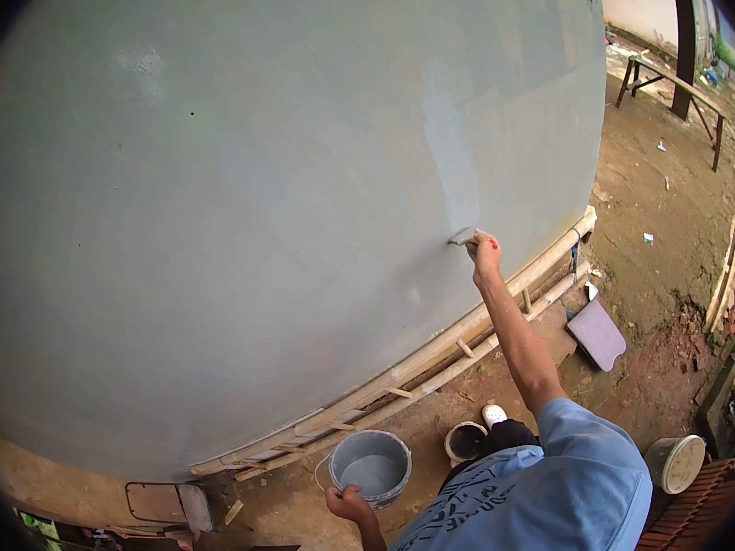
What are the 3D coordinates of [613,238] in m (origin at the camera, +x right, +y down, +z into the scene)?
(1.752, -0.248, 1.430)

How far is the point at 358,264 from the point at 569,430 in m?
0.531

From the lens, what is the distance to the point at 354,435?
0.615 meters

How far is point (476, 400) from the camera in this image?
1.417 meters

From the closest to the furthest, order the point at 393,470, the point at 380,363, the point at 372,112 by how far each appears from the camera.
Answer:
the point at 372,112, the point at 393,470, the point at 380,363

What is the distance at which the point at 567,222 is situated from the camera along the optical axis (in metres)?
1.053

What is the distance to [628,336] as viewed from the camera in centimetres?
114.5

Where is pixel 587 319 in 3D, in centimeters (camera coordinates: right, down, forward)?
(125.2, 26.0, 124.5)

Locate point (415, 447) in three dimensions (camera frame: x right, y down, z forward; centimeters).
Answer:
(27.8, 101.7, 143.1)

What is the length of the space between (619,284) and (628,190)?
88.2 cm

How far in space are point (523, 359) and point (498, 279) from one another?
0.168 meters

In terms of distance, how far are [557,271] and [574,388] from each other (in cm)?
75.1

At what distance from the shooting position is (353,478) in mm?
649

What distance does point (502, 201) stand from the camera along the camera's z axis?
28.95 inches

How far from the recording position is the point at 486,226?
0.772 meters

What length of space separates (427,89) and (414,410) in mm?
1590

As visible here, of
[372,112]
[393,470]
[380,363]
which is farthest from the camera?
[380,363]

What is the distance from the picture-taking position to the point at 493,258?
0.551m

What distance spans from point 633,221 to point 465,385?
1.748 meters

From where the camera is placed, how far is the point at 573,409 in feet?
0.898

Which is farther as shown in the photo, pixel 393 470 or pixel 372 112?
pixel 393 470
